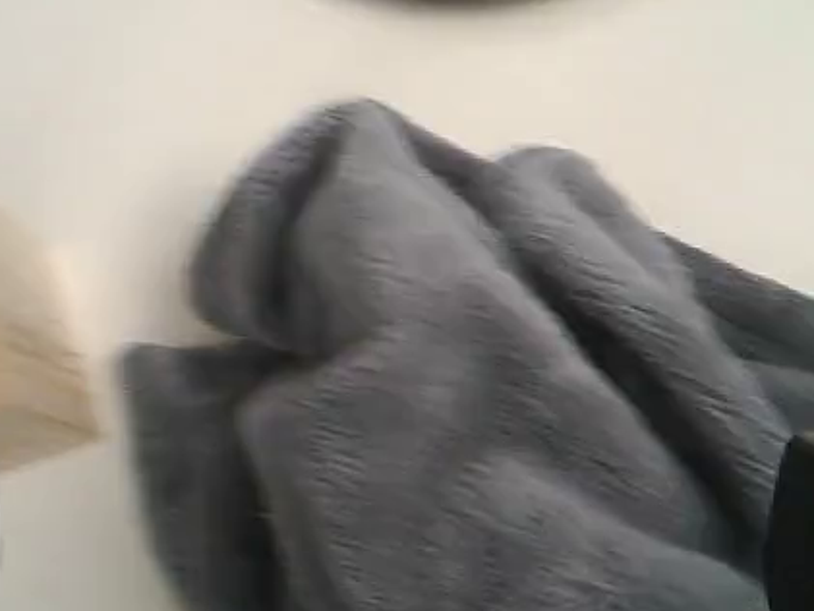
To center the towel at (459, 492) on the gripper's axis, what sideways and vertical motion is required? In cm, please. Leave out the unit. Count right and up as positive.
(2, -6)

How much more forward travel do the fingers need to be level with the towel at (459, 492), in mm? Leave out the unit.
106

